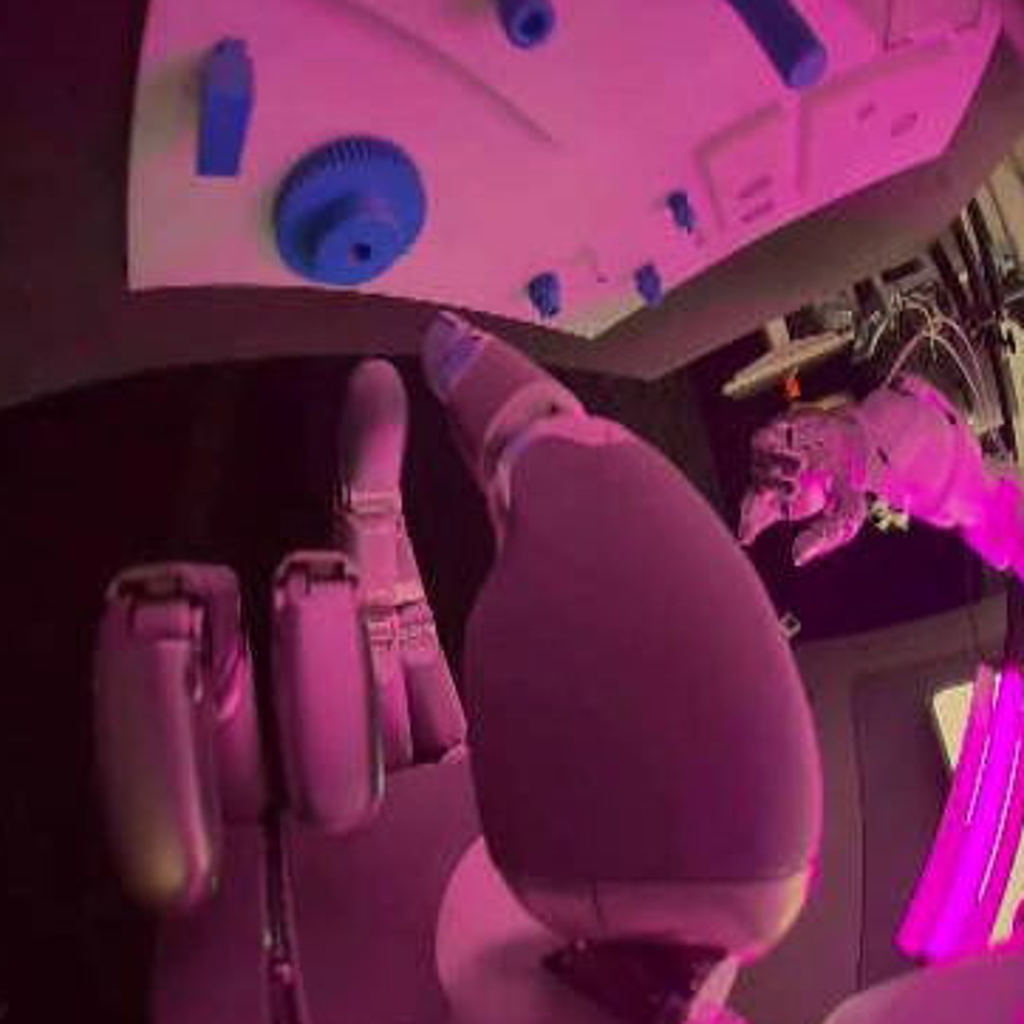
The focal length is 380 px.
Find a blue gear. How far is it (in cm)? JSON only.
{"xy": [346, 213], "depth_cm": 11.2}
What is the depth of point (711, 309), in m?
0.394
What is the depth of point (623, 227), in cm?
20.1
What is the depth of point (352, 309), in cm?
20.6
